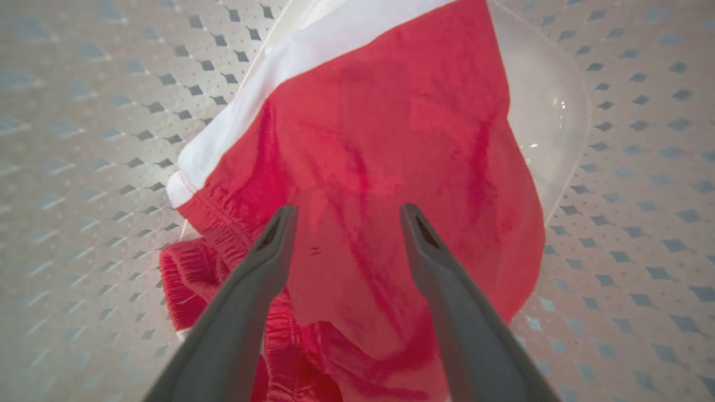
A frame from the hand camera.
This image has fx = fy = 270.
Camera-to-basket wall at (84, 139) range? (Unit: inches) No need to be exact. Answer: 4 inches
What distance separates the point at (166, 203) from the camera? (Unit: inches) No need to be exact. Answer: 6 inches
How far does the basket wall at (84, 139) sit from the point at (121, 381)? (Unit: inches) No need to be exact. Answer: 5 inches
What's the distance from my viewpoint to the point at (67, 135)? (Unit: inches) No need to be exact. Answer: 4 inches
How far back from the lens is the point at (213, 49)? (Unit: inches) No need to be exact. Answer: 5 inches
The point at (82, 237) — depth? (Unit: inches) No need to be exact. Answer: 5 inches
